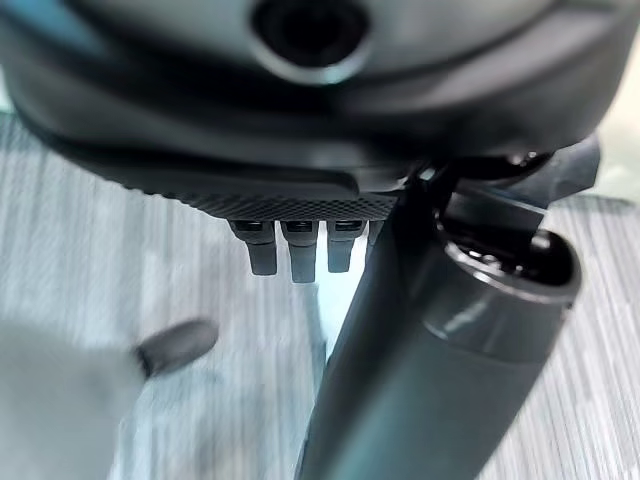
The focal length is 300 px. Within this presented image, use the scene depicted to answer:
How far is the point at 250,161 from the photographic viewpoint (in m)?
0.061

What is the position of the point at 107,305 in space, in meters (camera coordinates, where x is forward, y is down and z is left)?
(0.530, 0.094, 0.397)

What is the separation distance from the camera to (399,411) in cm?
7.1

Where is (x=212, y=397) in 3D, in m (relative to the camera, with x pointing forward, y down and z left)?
(0.536, 0.257, 0.215)

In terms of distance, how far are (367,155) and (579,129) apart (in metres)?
0.041

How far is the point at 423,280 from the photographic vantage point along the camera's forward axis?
6.4 cm

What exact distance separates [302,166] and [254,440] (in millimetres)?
600

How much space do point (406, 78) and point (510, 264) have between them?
4.1cm

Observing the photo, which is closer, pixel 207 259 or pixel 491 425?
pixel 491 425

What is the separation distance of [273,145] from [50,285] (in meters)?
0.669

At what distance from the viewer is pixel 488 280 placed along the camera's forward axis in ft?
0.183

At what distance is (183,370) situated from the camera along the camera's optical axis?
1.740 feet

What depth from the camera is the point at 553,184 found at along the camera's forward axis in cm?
6.4

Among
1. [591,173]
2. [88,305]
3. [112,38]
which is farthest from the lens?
[88,305]

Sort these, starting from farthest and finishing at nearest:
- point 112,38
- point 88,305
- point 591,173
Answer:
point 88,305 → point 591,173 → point 112,38

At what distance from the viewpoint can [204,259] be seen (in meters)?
0.588

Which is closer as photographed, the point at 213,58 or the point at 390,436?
the point at 213,58

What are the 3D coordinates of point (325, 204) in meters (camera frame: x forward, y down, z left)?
(0.084, -0.013, 0.003)

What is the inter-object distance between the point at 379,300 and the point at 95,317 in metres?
0.621

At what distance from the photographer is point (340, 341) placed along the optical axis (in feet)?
0.301

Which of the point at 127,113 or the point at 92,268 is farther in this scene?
the point at 92,268

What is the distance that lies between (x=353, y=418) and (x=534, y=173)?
0.070 m

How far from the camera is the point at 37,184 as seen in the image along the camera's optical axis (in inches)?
21.69
